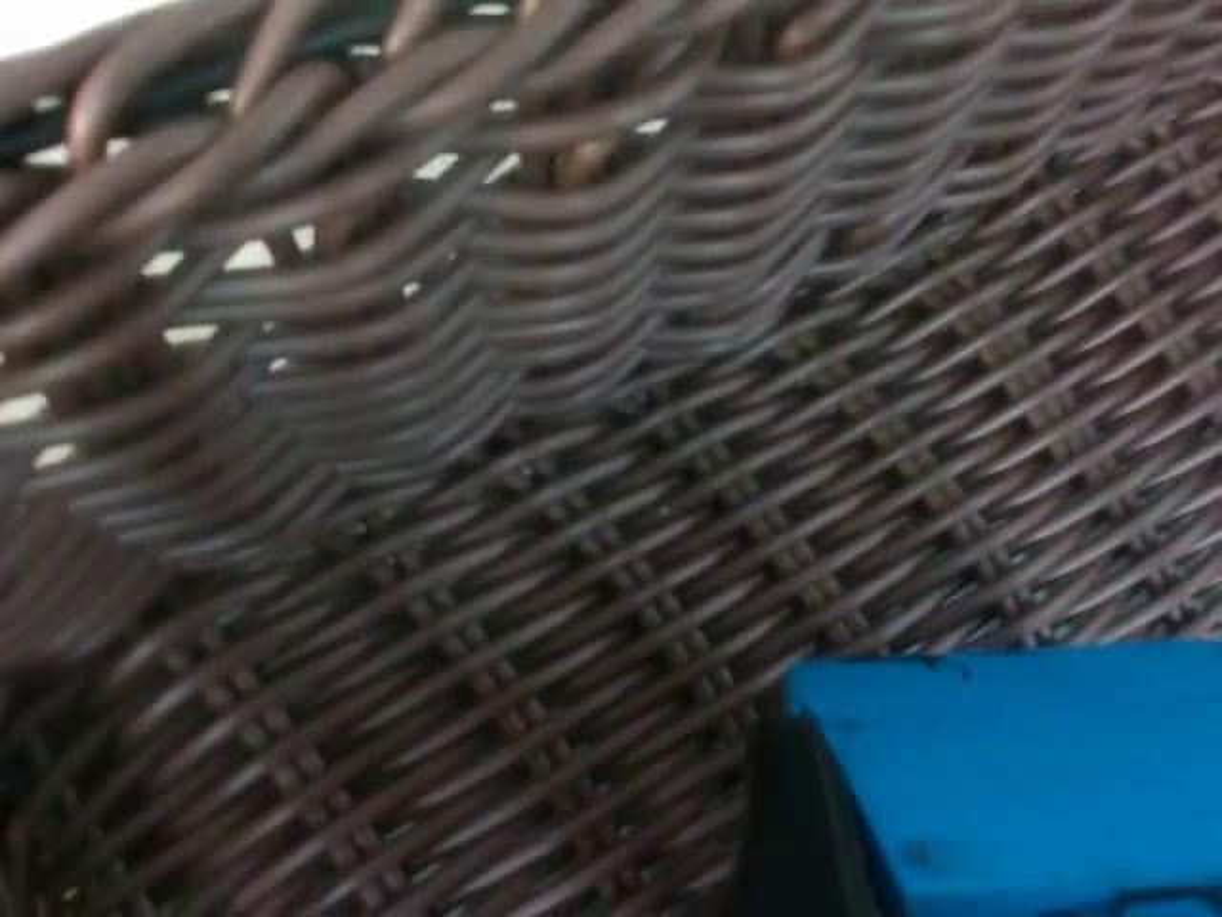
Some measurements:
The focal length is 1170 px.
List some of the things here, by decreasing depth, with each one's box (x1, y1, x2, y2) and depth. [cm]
- brown wicker basket: [0, 0, 1222, 915], 13.7 cm
- blue box: [787, 642, 1222, 917], 10.3 cm

